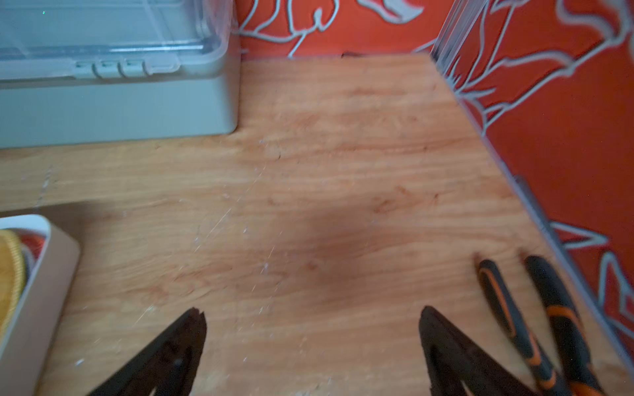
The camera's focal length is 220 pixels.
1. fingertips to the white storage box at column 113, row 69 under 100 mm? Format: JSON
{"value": false}
